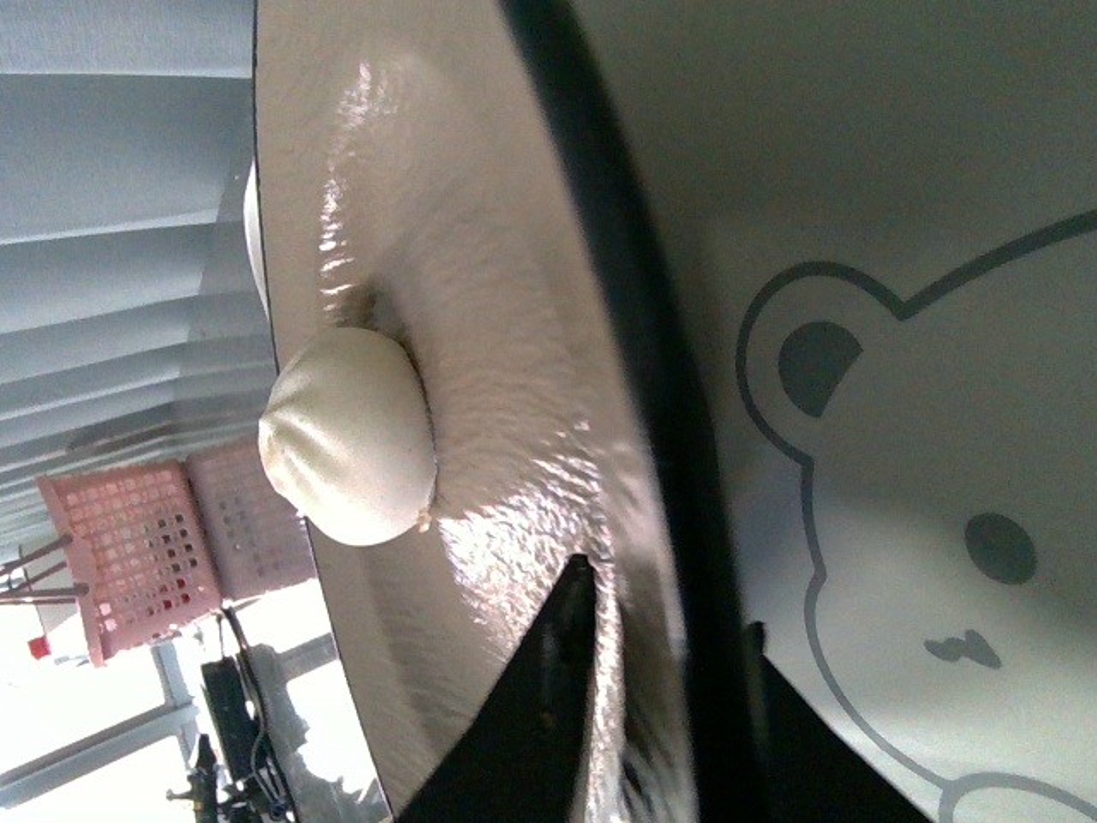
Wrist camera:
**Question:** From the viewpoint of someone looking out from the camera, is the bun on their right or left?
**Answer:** left

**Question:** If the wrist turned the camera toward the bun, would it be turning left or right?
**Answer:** left

